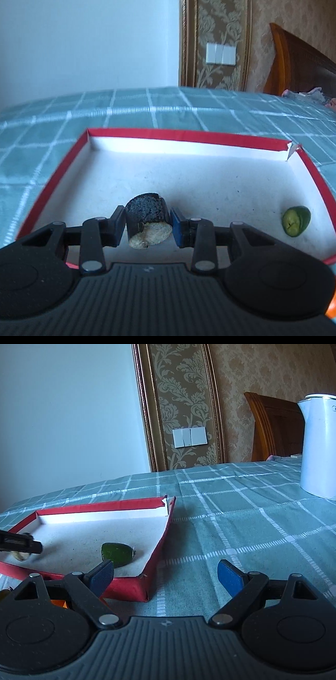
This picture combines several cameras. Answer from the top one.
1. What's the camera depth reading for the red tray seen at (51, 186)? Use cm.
16.9
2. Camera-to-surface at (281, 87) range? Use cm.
91.3
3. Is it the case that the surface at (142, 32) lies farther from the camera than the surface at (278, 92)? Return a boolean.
False
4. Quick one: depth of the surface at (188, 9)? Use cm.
55.0
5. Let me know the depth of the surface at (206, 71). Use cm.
76.0
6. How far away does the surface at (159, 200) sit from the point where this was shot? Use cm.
13.9
